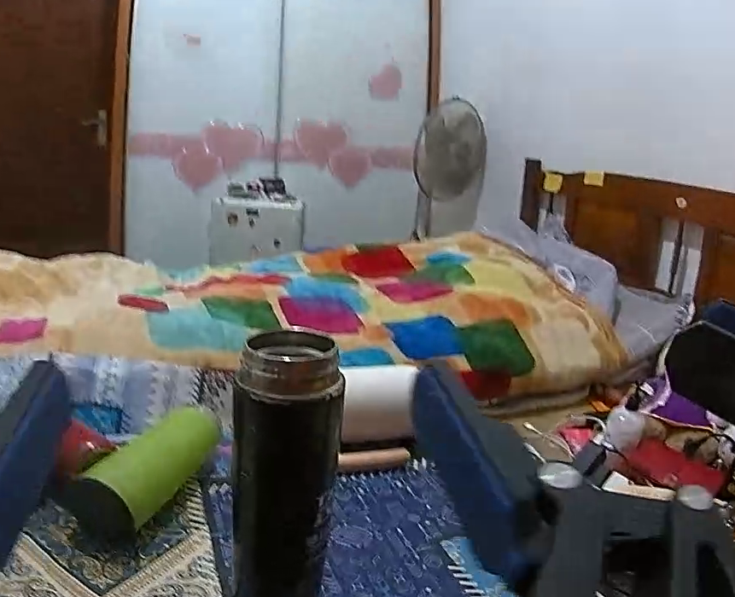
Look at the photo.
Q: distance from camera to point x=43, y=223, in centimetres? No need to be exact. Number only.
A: 249
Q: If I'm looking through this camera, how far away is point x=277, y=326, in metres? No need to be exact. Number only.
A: 0.99
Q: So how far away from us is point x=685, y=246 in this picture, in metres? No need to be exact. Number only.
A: 1.34
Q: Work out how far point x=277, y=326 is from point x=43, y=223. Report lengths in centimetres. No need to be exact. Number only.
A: 224
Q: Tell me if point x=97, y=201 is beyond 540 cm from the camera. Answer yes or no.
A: no
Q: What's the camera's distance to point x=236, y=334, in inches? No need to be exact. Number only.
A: 34
